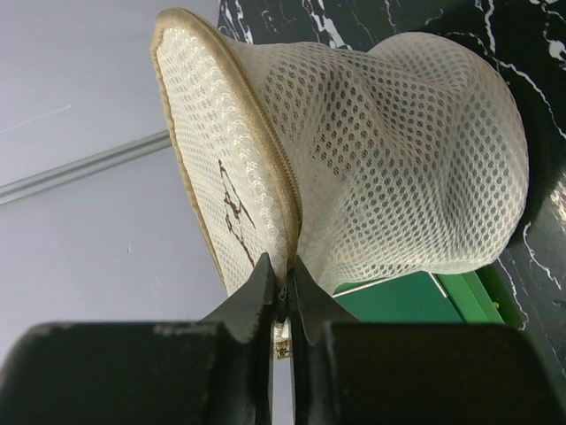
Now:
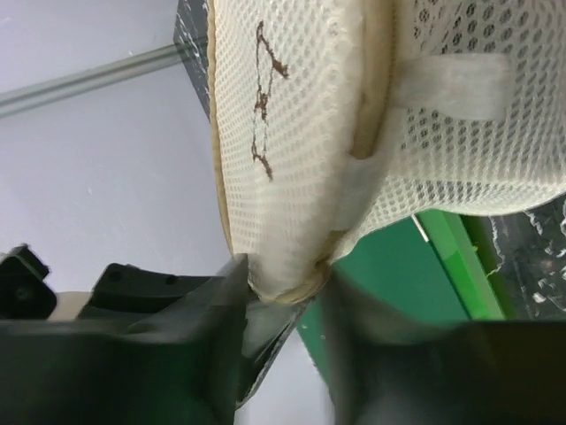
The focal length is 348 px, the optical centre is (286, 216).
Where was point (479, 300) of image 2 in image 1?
hidden
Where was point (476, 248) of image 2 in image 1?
[497, 304]
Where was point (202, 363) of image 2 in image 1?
on the gripper
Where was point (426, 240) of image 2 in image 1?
[445, 296]
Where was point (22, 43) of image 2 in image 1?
[70, 127]
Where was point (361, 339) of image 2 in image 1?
on the gripper
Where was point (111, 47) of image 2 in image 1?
[145, 123]
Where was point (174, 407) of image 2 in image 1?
on the gripper
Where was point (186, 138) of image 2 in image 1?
hidden
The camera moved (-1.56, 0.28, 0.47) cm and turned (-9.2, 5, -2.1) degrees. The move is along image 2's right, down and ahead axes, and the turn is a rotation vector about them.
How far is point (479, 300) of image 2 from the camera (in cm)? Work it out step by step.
Match in image 1: hidden, so can't triangulate
Depth by eye ≈ 25.8 cm
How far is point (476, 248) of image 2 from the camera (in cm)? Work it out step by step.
Match in image 1: (497, 304)
Lens distortion: small
With the camera's turn undone = (497, 304) rotated by (9.2, -5, 2.1) degrees = (450, 250)
Disparity in x = 450 − 476 = -26 px
Pixels from centre = 450 − 286 = 164 px
Depth = (focal length × move right − pixels from centre × move ahead) ÷ disparity = (348 × (-1.56) − 164 × 0.47) ÷ (-26) = (-542.88 − 77.08) ÷ (-26) = -619.96 ÷ (-26) = 23.8 cm
